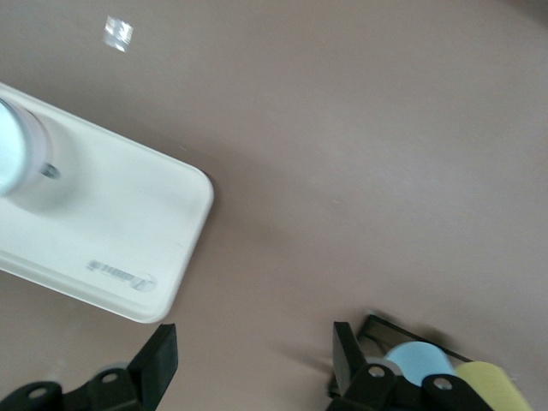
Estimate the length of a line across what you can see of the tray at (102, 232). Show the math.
Physical size ≈ 22.2 cm
Edges: (48, 288), (111, 132)
Size in the image = √((111 - 48)² + (288 - 132)²) = 168 px
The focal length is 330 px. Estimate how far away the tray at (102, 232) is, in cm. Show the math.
Depth = focal length · physical size / size in the image = 330 · 22.2 / 168 = 43.6 cm
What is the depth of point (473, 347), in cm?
45.4
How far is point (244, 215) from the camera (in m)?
0.420
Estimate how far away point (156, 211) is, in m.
0.416
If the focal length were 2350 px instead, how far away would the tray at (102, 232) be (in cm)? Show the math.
Depth = focal length · physical size / size in the image = 2350 · 22.2 / 168 = 310.5 cm
